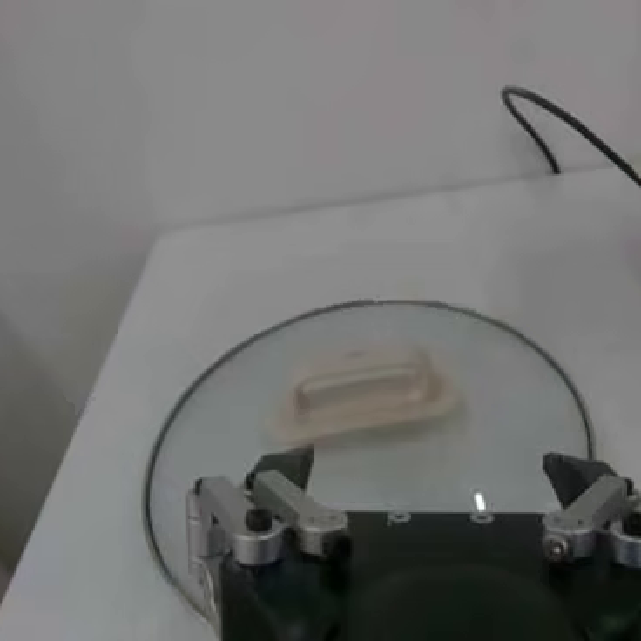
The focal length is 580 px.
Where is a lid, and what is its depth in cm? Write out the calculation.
Position in the image: (450, 401)
Opposite edges: (146, 486), (564, 376)
Apparent size = sqrt((564 - 146)**2 + (486 - 376)**2) = 432 px
Actual size ~ 28.0 cm
Depth = focal length * actual size / apparent size = 580 * 28.0 / 432 = 37.6 cm
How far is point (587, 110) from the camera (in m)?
0.619
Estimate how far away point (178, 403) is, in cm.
40.4
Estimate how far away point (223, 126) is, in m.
0.575
